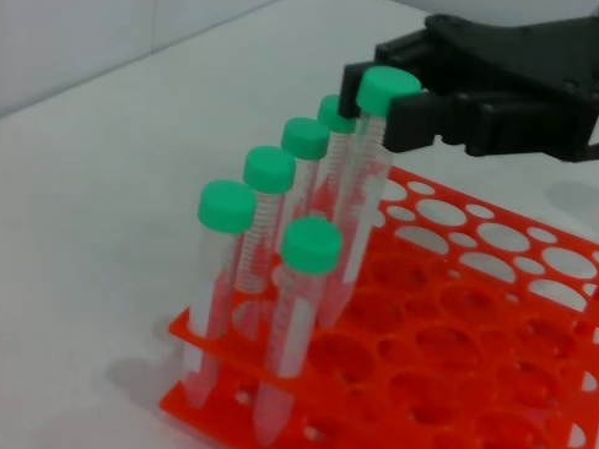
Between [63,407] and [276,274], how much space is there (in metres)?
0.109

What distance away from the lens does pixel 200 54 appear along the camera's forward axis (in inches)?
26.36

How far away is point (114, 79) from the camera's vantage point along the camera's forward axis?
593mm

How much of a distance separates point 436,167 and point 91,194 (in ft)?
0.856

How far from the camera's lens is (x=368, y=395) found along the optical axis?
11.35 inches

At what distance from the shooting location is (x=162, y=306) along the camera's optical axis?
15.10 inches

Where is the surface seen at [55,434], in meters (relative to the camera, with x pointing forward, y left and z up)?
(0.306, 0.101, -0.087)

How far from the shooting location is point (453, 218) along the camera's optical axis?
18.56 inches

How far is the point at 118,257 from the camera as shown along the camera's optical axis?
41.0 centimetres

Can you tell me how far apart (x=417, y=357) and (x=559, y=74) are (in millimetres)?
128

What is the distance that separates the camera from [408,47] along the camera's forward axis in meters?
0.323

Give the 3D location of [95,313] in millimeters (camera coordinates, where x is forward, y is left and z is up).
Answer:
(369, 102, -44)

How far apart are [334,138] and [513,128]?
0.089 meters

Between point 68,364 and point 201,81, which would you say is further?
point 201,81

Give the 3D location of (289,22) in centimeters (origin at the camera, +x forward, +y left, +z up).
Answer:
(78.5, 1.1, 21.0)

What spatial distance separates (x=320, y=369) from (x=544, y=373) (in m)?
0.101

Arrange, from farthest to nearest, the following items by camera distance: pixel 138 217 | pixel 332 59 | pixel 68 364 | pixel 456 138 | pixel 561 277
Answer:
pixel 332 59 > pixel 138 217 > pixel 561 277 > pixel 68 364 > pixel 456 138

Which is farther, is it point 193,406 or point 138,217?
point 138,217

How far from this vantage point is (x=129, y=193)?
0.464 metres

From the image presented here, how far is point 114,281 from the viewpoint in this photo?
392 mm

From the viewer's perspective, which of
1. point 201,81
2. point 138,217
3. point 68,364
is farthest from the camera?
point 201,81

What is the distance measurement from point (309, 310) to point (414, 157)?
1.077 ft

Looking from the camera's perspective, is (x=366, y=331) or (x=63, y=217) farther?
(x=63, y=217)
